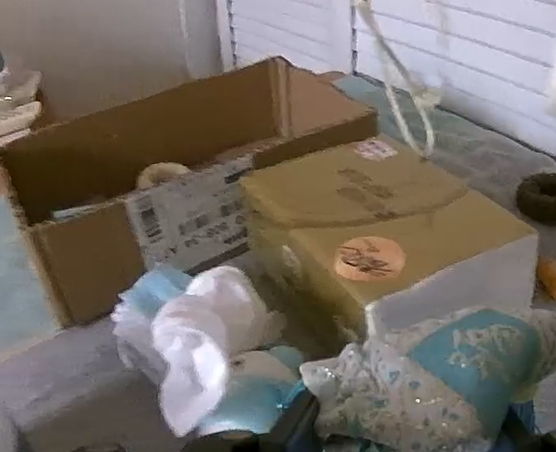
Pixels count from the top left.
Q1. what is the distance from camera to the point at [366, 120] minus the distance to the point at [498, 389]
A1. 25.5 centimetres

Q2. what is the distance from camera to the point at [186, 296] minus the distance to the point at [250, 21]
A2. -69.8 centimetres

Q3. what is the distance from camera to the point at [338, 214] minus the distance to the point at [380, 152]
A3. -5.0 centimetres

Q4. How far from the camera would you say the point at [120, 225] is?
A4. 32.3 centimetres

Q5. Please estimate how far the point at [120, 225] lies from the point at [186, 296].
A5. 8.2 centimetres

